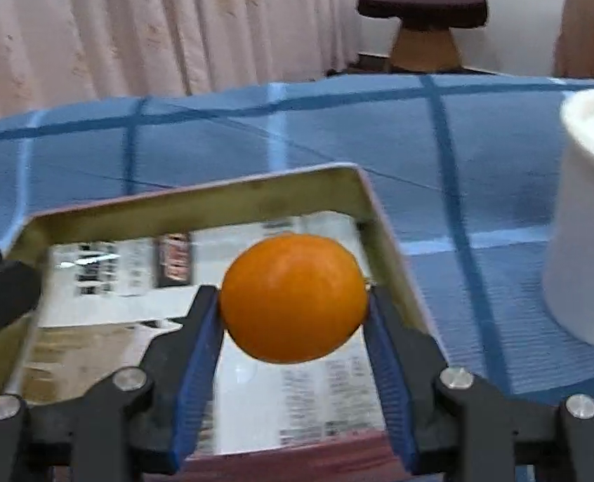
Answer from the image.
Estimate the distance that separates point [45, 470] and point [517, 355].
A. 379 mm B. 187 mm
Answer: B. 187 mm
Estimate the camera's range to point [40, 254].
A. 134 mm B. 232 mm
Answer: B. 232 mm
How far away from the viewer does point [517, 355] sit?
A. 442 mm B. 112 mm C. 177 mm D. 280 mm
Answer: C. 177 mm
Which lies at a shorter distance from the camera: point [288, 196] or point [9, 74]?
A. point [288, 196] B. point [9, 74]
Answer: A. point [288, 196]
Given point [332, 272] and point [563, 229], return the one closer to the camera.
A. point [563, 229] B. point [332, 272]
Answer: B. point [332, 272]
